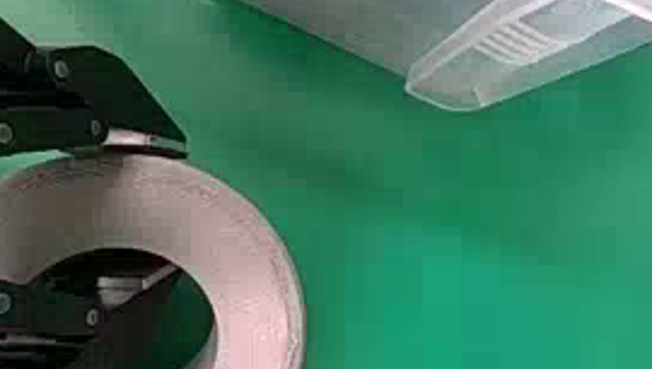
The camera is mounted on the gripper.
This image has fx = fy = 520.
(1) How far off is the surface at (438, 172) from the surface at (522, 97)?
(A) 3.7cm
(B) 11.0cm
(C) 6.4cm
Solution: (C) 6.4cm
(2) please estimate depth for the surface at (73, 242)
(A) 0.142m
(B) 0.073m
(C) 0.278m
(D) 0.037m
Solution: (A) 0.142m
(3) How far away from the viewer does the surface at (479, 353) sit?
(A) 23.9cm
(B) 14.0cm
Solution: (A) 23.9cm
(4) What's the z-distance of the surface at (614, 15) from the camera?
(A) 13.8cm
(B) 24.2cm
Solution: (A) 13.8cm
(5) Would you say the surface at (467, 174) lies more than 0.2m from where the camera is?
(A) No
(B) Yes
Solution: (B) Yes
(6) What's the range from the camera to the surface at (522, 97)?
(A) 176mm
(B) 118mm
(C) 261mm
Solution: (C) 261mm
